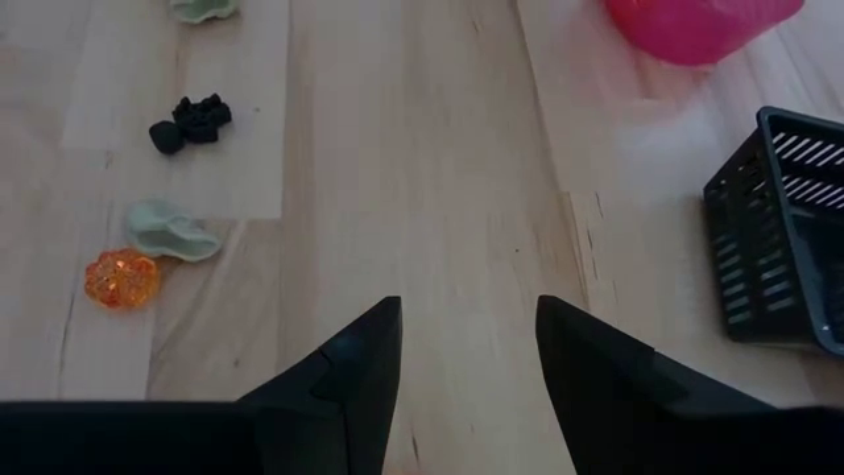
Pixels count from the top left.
Relative to the TCP, is the black slotted basket @ column 774, row 190 off to the right?
yep

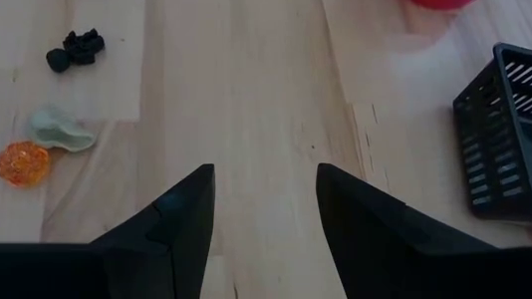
Relative to the TCP, is the black slotted basket @ column 501, row 105 off to the right?
yep

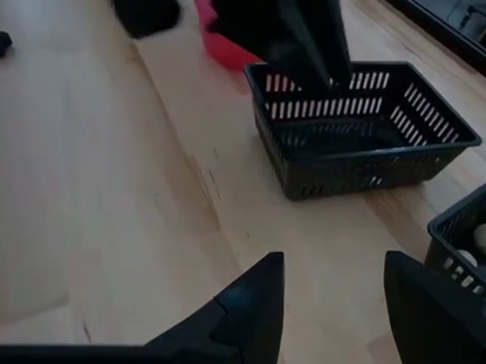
Relative to the TCP, is the black basket @ column 367, row 137 off to the right?
yep

